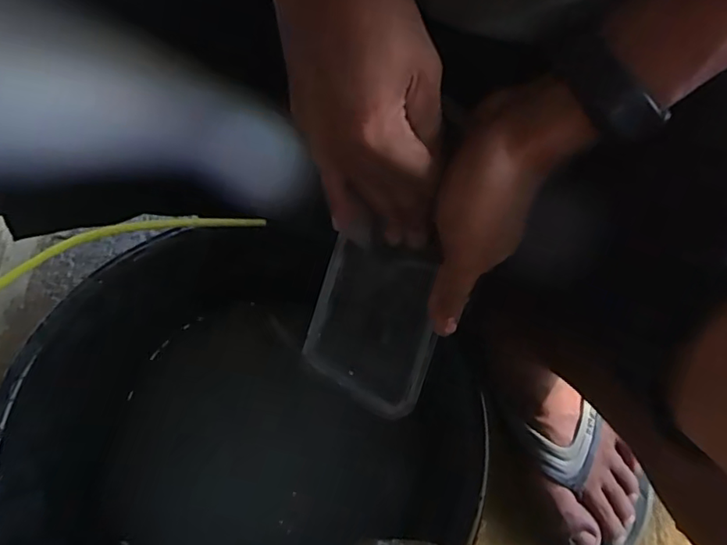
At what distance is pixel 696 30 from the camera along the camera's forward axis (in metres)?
0.25

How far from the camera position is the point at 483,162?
0.949 ft

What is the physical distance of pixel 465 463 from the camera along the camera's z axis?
1.082 feet

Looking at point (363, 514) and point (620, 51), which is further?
point (363, 514)

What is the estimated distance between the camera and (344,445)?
0.44 m

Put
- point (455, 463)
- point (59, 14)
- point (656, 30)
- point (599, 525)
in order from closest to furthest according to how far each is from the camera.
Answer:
point (656, 30)
point (455, 463)
point (59, 14)
point (599, 525)

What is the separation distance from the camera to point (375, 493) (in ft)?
1.40

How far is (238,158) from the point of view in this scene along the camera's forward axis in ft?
1.47

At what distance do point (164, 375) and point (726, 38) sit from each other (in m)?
0.39

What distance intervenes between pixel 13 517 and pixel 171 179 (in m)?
0.24

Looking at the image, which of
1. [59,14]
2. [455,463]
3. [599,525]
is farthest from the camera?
[599,525]

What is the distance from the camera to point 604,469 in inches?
18.14

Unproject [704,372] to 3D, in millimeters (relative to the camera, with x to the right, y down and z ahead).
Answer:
(135, 40, 222)

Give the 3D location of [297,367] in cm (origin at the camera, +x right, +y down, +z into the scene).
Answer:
(-5.0, 7.3, 45.2)

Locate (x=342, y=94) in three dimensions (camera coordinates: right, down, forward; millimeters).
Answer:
(-9, -81, 266)

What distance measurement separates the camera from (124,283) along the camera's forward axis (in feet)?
1.28

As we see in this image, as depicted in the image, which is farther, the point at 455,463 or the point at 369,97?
the point at 455,463

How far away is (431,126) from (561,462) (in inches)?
11.71

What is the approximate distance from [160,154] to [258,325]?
146 millimetres

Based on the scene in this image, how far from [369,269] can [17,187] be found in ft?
0.81

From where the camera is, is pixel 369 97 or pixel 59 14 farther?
pixel 59 14

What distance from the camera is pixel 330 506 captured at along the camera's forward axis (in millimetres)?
426

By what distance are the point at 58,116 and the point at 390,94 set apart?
0.27 metres
